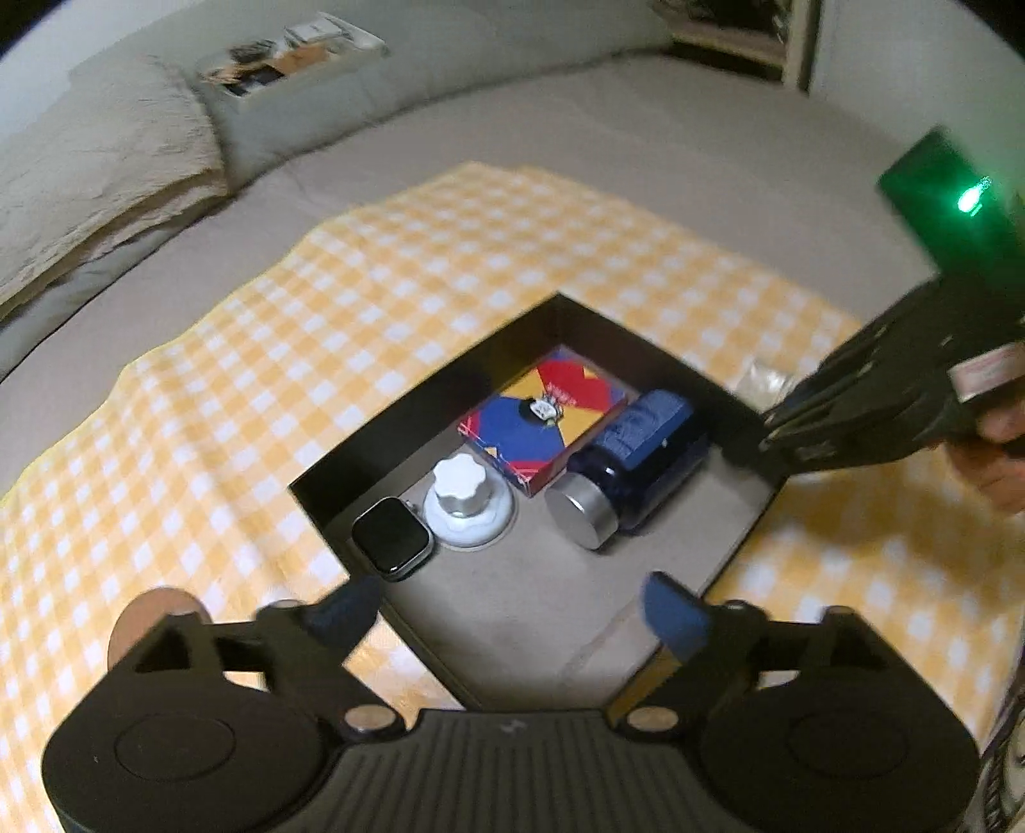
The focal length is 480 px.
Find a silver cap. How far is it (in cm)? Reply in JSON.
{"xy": [582, 510], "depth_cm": 22.6}
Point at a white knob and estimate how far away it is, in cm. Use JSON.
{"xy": [460, 484], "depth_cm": 25.0}
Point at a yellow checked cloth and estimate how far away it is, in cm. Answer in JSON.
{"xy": [168, 487], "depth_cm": 30.1}
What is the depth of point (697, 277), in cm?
39.4
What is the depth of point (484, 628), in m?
0.242
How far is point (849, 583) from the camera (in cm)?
23.2
